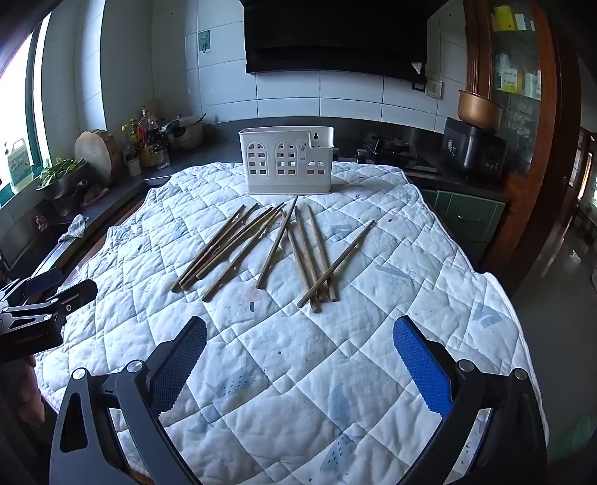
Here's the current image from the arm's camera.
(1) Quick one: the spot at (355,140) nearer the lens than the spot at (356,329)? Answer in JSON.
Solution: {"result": false}
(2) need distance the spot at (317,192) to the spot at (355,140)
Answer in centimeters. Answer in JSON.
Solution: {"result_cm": 75.5}
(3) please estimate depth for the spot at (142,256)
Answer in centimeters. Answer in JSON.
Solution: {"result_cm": 33.4}
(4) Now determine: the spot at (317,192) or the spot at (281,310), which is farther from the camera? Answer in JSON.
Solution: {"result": "spot at (317,192)"}
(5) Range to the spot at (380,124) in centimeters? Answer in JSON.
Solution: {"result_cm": 100.6}
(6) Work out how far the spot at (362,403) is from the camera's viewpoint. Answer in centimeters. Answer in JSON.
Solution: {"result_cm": 17.0}
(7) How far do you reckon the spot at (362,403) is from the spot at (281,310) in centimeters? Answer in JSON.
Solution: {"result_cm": 13.7}
